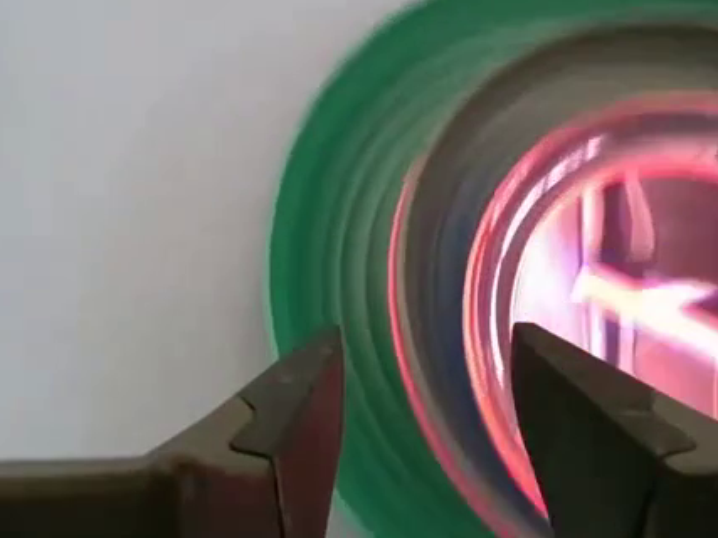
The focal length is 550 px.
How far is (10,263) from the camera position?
21.7 centimetres

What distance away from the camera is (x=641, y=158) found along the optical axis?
0.628 ft

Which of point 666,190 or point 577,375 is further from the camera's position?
point 666,190

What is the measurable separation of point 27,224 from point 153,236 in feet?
0.17

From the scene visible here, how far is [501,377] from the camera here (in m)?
0.17

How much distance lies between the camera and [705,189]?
7.51 inches

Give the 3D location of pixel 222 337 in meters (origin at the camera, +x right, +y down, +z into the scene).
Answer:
(-0.052, 0.026, 0.209)

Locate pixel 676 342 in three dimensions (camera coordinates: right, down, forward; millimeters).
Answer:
(109, 25, 183)

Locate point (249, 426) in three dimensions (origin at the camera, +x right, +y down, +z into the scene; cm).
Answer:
(-1.3, 1.9, 6.7)

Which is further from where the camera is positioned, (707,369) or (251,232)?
(251,232)

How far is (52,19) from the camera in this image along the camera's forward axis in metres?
0.25

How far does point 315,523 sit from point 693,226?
171 mm

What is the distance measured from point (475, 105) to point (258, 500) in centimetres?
15.9

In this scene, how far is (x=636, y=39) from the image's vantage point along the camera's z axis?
191 mm

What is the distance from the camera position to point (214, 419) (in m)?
0.07

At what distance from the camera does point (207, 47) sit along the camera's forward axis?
0.816ft

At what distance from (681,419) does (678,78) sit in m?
0.17

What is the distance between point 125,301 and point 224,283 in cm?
3.9

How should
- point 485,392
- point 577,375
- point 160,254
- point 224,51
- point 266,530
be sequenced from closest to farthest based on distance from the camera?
point 266,530 < point 577,375 < point 485,392 < point 160,254 < point 224,51

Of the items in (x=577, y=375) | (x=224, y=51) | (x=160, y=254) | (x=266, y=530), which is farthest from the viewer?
(x=224, y=51)

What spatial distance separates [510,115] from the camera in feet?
0.61

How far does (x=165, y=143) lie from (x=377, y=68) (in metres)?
0.10

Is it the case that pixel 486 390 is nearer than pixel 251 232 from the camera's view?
Yes
